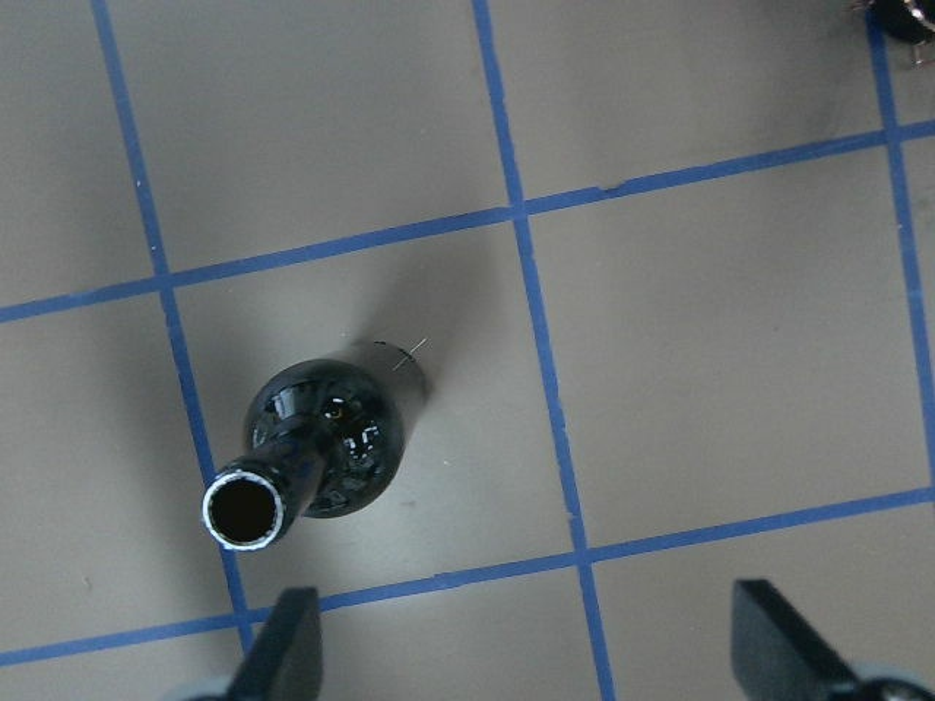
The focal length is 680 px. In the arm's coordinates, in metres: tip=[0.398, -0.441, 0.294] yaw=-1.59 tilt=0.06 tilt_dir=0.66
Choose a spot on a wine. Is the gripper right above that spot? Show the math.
Wine: at (316, 453)
Going straight down, the gripper lands at: (508, 417)
Offset right in the image: about -0.075 m
Offset up in the image: about 0.017 m, after correcting for the viewing angle (in raw pixels, the point is below the landing spot)
Image right, in the arm's axes = (cos(yaw), sin(yaw)) = (cos(-1.59), sin(-1.59)) = (-0.019, -1.000)
Image up, in the arm's axes = (-sin(yaw), cos(yaw)) = (1.000, -0.019)
Move = offset right * image right + offset up * image up = -0.075 * (-0.019, -1.000) + 0.017 * (1.000, -0.019) = (0.018, 0.075) m
Goal = tip + move = (0.398, -0.441) + (0.018, 0.075) = (0.416, -0.366) m
Distance to move = sqrt(0.018^2 + 0.075^2) = 0.077 m
Lined up (within 0.02 m)? 0.077 >= 0.02, so no
